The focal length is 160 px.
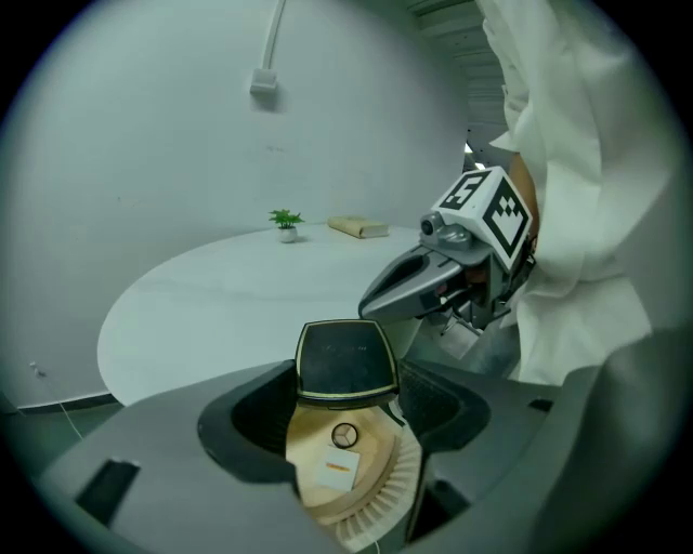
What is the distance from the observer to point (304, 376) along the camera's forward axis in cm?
8.6

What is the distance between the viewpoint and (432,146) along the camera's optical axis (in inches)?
38.31

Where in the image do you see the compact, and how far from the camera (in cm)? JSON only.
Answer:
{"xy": [344, 363], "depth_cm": 9.4}

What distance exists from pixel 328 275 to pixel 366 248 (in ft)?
0.700

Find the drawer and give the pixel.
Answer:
(326, 460)

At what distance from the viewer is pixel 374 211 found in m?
0.924

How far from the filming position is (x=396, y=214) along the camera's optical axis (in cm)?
105.5

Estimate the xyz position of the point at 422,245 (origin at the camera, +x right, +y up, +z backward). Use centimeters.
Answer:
(9.5, 4.3, -18.8)

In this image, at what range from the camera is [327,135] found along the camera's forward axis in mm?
581

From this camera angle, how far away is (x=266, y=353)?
0.157 metres

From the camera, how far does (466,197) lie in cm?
11.7

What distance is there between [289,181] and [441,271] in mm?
689

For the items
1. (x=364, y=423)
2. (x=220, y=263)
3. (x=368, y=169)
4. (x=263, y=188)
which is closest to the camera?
(x=364, y=423)

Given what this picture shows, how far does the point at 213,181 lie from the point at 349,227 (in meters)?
0.530

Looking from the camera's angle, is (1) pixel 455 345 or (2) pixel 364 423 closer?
(2) pixel 364 423

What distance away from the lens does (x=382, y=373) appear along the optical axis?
8.8 cm

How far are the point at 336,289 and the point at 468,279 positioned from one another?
7.68 inches

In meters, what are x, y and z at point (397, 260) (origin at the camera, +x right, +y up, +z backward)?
(0.064, 0.025, -0.196)

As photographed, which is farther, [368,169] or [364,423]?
[368,169]
